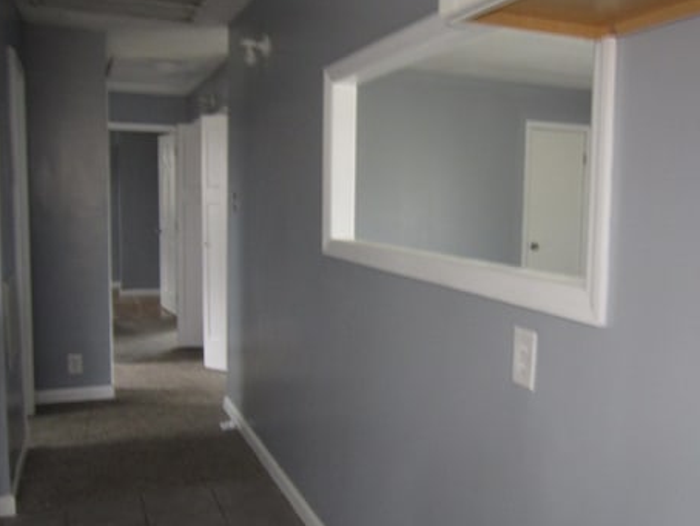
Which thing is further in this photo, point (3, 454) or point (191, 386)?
point (191, 386)

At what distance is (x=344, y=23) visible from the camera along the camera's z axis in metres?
2.50

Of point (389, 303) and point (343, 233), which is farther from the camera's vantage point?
point (343, 233)

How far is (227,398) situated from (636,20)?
3.94m

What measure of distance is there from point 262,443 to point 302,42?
6.66ft

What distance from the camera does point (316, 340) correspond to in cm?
287

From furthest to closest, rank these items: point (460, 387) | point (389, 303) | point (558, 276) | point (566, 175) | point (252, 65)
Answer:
point (566, 175) > point (252, 65) > point (389, 303) > point (460, 387) > point (558, 276)

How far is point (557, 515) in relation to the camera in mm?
1398

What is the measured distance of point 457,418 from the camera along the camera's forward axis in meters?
1.80

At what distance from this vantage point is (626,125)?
47.1 inches

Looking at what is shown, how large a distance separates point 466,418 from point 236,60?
3048 millimetres

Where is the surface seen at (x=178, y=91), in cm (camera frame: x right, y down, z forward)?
(-173, -173, 735)

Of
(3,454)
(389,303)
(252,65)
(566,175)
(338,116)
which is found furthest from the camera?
(566,175)

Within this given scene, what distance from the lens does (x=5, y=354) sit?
10.5 feet

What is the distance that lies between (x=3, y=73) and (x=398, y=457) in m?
2.62

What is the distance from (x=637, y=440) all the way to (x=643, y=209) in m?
0.39

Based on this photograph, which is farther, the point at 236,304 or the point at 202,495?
the point at 236,304

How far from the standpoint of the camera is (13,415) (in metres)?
3.44

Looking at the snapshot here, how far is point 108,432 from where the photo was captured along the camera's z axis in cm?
427

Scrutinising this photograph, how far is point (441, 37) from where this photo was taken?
1833 mm

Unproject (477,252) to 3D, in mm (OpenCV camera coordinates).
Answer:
(955, -80, 5271)

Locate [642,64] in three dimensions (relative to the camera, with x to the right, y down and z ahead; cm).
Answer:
(49, -33, 116)

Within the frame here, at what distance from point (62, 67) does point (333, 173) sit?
2.91 m
